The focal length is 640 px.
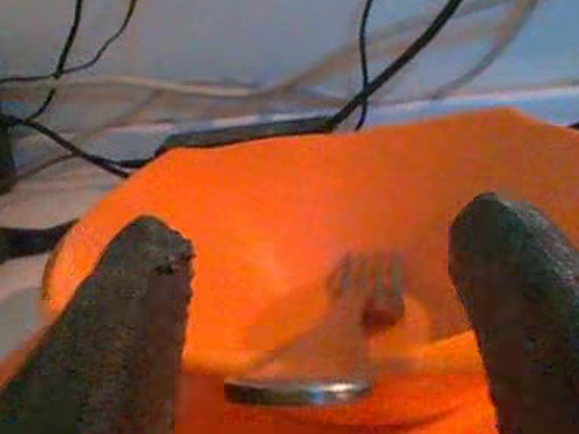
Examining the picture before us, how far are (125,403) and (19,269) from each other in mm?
327

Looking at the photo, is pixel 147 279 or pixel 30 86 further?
pixel 30 86

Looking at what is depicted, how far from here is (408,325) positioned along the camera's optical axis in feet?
0.759

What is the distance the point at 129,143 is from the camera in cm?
53.2

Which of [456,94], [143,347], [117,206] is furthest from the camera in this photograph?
[456,94]

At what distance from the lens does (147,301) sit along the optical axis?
0.079m

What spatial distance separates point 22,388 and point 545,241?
0.215 ft

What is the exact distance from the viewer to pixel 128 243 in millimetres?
93

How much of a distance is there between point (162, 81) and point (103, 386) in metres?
0.472

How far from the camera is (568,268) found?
0.077 m

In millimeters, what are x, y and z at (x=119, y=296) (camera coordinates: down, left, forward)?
(10, 21, 78)

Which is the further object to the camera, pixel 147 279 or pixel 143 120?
pixel 143 120

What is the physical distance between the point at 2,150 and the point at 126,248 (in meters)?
0.483

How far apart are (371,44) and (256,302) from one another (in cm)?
27.9

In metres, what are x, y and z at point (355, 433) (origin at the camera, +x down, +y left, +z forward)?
(0.064, -0.019, 0.186)

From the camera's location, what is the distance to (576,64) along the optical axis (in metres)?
0.464

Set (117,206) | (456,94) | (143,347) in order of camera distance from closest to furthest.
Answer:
(143,347)
(117,206)
(456,94)

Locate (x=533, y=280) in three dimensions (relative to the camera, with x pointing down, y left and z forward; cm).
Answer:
(0.8, -3.0, 7.8)

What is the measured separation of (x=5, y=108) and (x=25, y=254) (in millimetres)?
217

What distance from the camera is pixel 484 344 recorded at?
0.304 feet

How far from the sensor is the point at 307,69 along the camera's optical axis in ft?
1.598

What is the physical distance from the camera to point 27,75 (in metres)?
0.536

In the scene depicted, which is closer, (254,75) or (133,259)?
(133,259)
